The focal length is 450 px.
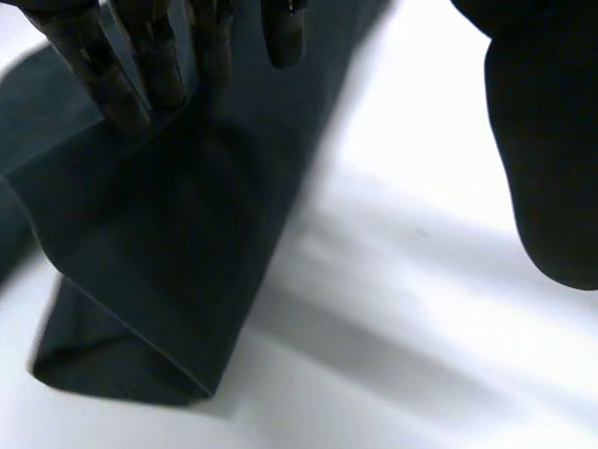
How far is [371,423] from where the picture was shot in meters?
0.186

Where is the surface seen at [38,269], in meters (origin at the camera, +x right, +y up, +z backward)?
(-0.175, -0.030, -0.296)

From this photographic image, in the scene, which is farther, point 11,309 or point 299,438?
point 11,309

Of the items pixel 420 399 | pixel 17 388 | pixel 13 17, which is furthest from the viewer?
pixel 13 17

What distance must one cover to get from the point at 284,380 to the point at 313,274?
5.7 cm

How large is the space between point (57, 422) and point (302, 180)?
0.612ft

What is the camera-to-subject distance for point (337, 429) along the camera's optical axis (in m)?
0.189

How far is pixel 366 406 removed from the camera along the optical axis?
19.1 centimetres

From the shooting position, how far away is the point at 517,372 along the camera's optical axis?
183 mm

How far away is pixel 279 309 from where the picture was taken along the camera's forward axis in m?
0.229

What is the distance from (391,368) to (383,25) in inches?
10.43

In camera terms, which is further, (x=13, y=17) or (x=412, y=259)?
(x=13, y=17)

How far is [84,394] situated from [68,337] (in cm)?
3.2

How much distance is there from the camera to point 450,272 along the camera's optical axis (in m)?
0.216

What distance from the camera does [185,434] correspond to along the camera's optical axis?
20.4cm

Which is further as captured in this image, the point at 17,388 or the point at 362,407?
the point at 17,388

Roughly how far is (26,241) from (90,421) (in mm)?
155

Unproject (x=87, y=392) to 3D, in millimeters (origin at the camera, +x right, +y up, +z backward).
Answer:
(-110, -88, -228)

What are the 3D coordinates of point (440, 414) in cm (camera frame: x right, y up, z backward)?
(5.9, -7.9, -18.2)

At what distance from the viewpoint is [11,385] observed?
0.804 ft

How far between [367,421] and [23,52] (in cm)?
59.7

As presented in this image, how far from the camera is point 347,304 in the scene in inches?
8.69

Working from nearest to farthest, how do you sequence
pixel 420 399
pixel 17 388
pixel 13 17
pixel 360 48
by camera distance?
pixel 420 399 < pixel 17 388 < pixel 360 48 < pixel 13 17
